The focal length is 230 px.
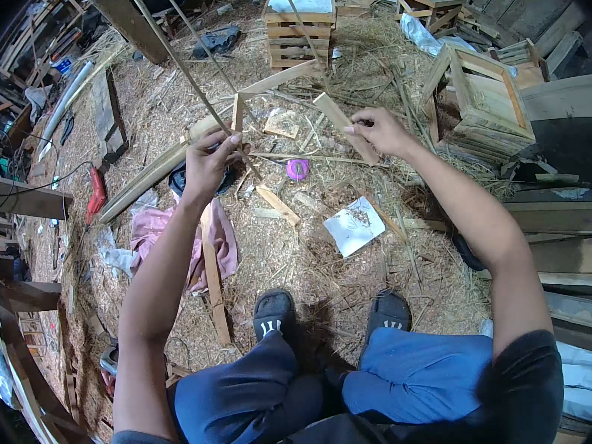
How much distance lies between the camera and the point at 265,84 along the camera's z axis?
18.71 inches

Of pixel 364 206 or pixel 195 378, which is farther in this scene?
pixel 364 206

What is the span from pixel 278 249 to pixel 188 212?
0.327 m

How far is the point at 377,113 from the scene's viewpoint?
1.188ft

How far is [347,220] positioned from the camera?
0.585 meters

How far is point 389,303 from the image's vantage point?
54.3cm

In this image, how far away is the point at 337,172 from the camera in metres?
0.629

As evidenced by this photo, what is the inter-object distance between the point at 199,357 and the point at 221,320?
175 mm

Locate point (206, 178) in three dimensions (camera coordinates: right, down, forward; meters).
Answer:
(-0.140, -0.068, 0.339)

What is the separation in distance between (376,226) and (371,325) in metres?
0.262

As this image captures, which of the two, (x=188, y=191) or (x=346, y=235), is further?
(x=346, y=235)

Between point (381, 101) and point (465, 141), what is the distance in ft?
1.049

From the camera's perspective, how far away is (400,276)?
56.5 centimetres

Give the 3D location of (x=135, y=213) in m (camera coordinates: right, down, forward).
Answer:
(-0.543, -0.033, 0.647)

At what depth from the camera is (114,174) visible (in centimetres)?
72.1

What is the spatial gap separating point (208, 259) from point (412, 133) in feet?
2.334

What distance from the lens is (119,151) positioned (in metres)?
0.711

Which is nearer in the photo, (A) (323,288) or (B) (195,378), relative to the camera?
(B) (195,378)

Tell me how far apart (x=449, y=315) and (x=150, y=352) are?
27.53 inches

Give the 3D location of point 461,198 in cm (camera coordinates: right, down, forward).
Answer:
(23.2, -3.4, 26.4)

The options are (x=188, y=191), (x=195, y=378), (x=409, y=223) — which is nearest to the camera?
(x=195, y=378)

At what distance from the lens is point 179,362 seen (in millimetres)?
588

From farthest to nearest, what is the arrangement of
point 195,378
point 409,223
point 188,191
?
point 409,223
point 188,191
point 195,378
